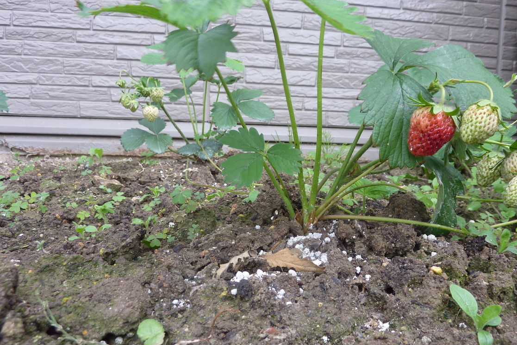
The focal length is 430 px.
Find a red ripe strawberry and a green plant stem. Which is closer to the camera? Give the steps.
Red ripe strawberry: at (429, 131), depth ~ 25.0 cm
Green plant stem: at (319, 103), depth ~ 28.8 cm
Compare the depths: 25.0 < 28.8
Closer: red ripe strawberry
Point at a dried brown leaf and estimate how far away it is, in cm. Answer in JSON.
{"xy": [292, 260], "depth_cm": 28.0}
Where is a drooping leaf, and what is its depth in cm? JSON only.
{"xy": [465, 71], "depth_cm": 27.9}
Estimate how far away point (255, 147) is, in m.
0.292
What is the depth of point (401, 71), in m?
0.275
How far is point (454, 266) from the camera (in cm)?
27.8
